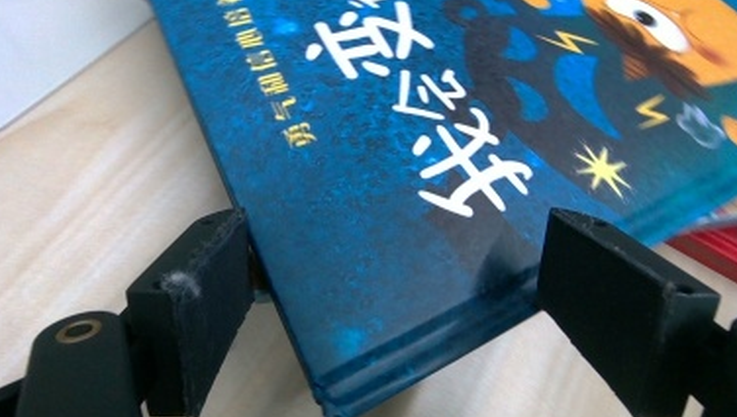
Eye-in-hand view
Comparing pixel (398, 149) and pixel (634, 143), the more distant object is pixel (634, 143).
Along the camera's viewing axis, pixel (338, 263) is 0.098 meters out.
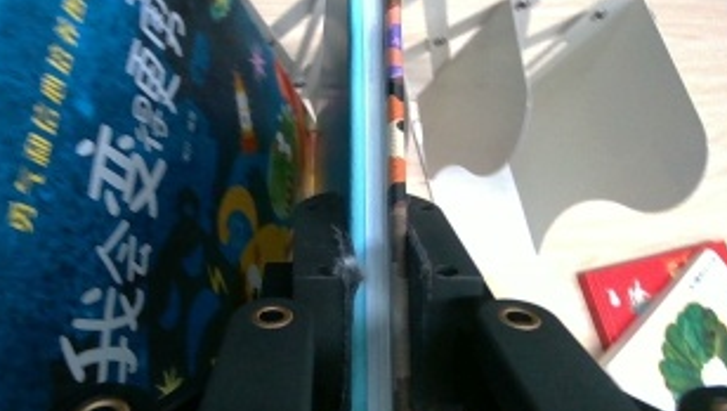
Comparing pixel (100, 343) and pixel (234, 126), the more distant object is pixel (234, 126).
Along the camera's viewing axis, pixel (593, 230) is 0.488 meters out.
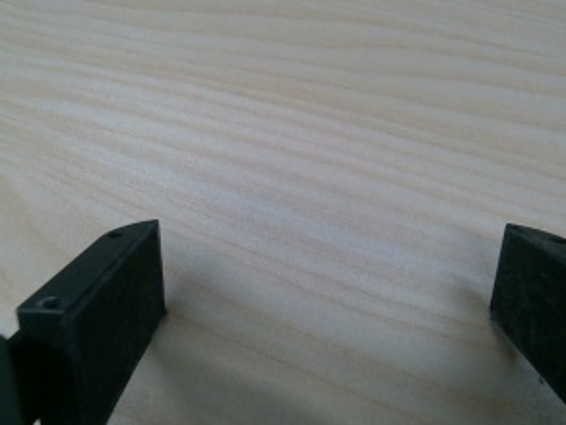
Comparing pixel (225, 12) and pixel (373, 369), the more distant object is pixel (225, 12).
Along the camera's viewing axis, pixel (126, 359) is 0.074 meters out.
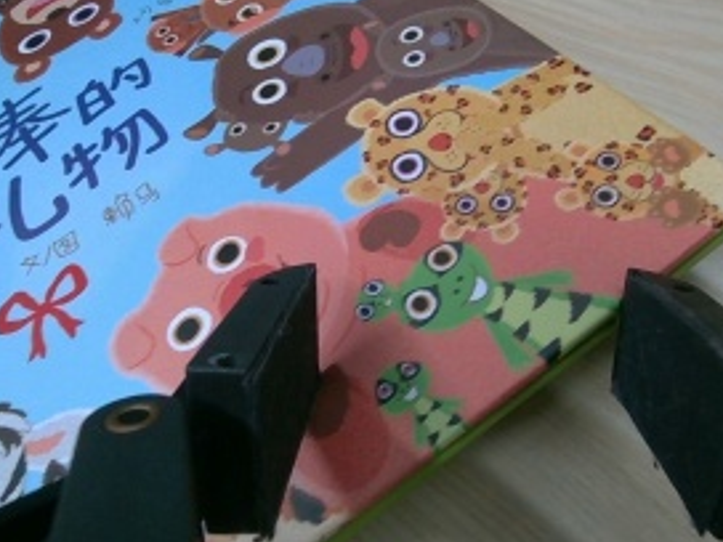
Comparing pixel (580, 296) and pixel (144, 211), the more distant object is pixel (144, 211).
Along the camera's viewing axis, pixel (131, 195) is 0.155 meters out.
